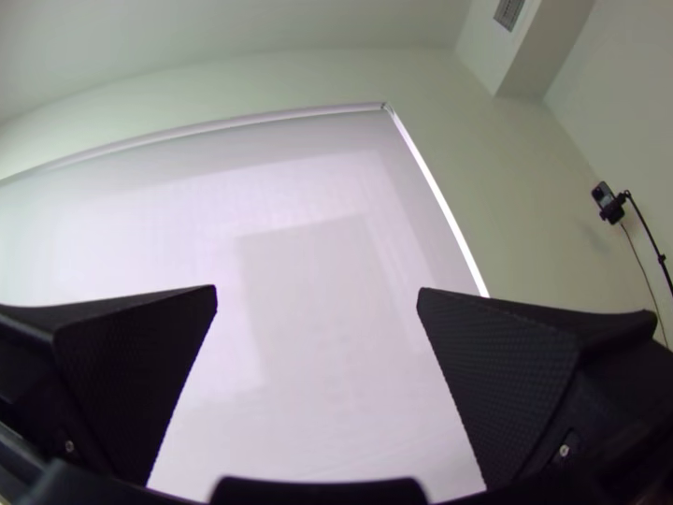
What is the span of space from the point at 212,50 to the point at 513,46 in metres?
1.293

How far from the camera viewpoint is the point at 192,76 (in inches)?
40.34

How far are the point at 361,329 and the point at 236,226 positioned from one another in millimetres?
396

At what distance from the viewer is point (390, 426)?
2.061 feet

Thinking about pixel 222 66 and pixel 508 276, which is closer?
pixel 508 276

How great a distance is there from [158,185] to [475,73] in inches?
58.74

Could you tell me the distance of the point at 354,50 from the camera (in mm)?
1235

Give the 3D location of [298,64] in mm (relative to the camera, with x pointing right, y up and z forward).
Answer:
(-147, 751, 1129)

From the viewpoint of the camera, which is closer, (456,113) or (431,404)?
(431,404)

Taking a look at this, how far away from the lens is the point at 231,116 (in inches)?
37.56

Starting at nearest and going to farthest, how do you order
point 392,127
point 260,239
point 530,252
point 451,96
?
point 260,239, point 530,252, point 392,127, point 451,96

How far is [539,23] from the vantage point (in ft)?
2.893

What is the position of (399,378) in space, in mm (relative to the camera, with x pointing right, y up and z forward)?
(144, -287, 681)

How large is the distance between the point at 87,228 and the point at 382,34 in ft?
4.628

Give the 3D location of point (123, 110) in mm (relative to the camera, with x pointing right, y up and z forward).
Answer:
(-786, 503, 910)

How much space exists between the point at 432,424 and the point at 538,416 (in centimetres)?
71.4

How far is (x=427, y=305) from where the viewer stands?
0.105 m

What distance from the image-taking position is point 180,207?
78.3cm

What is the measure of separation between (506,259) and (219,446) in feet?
2.949

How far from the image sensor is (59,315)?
4.5 cm

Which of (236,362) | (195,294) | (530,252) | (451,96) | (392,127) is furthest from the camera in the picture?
(451,96)

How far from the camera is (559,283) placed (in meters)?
0.869

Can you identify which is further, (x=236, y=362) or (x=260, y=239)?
(x=260, y=239)
